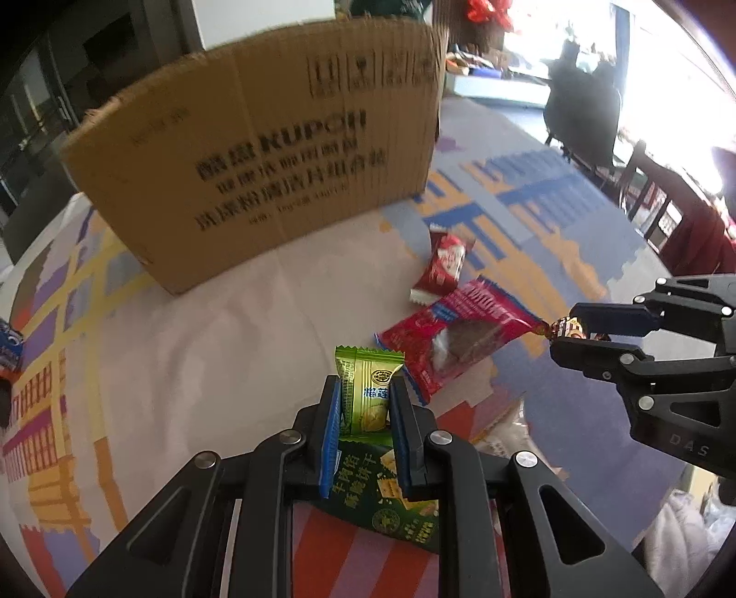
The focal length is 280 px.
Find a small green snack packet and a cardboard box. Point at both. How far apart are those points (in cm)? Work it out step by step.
Small green snack packet: at (364, 370), depth ≈ 12.3 cm
Cardboard box: at (251, 144), depth ≈ 12.4 cm
Offset in the image plane ≈ 13.1 cm
Depth offset = 12.4 - 12.3 = 0.1 cm
Distance = sqrt(offset in the image plane^2 + depth offset^2) = sqrt(13.1^2 + 0.1^2) = 13.1 cm
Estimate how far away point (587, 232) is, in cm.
21.4
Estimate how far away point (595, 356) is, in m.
0.102
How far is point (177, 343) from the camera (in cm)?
17.1
